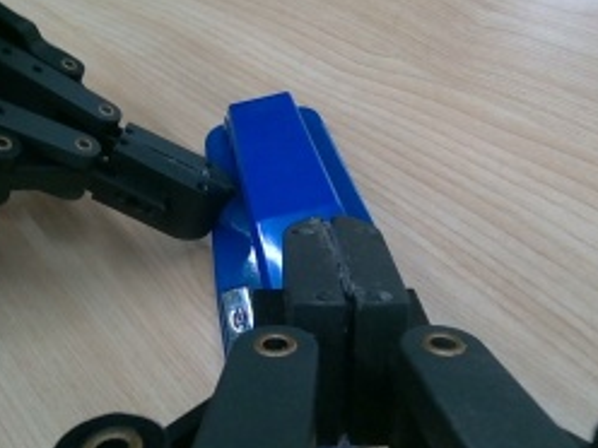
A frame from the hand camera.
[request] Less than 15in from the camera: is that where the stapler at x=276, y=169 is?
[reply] Yes
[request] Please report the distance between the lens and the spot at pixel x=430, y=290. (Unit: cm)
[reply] 17.0cm
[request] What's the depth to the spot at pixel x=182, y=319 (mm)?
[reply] 172mm
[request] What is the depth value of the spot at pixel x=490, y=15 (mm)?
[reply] 266mm
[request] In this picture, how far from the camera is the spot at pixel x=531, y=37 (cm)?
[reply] 25.1cm
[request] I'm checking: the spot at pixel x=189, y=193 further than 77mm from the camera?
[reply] Yes
